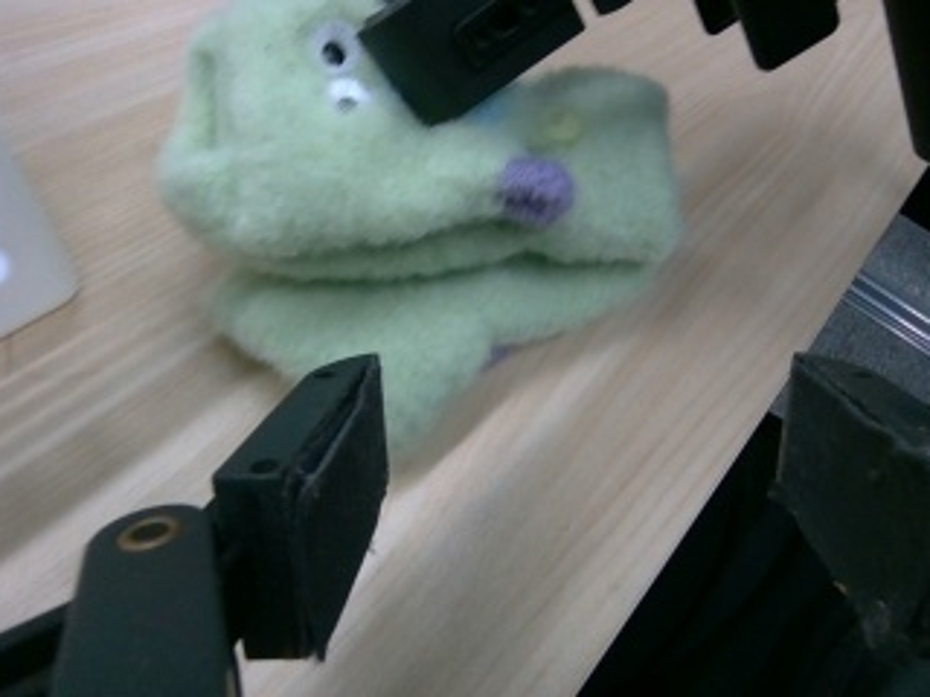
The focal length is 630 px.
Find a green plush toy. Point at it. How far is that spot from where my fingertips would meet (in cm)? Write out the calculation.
Where the fingertips would meet: at (588, 390), depth ≈ 11.4 cm
Green plush toy: at (425, 245), depth ≈ 13.5 cm
Ahead = object depth - fingertip depth = 13.5 - 11.4 = 2.1 cm
Right of the fingertips ≈ -3.3 cm
Down from the fingertips ≈ -3.0 cm
Straight-line distance = sqrt(ahead^2 + right^2 + down^2) = sqrt(2.1^2 + (-3.3)^2 + (-3.0)^2) = 4.9 cm
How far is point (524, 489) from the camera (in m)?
0.141
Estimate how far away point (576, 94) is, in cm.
15.2
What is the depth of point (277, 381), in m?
0.143
